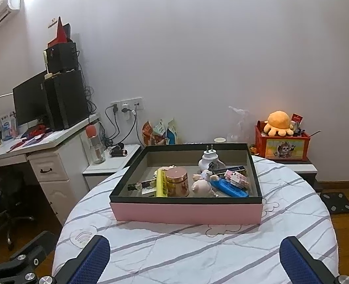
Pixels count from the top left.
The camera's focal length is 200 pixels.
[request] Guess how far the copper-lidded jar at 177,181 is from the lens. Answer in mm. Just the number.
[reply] 404
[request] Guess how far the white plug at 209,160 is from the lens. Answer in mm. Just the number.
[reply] 476
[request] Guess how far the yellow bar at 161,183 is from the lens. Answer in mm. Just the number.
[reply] 405
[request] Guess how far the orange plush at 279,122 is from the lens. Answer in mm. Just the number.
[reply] 1105
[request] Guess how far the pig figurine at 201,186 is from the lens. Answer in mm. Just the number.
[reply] 375
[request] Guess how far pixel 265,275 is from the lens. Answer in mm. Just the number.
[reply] 218
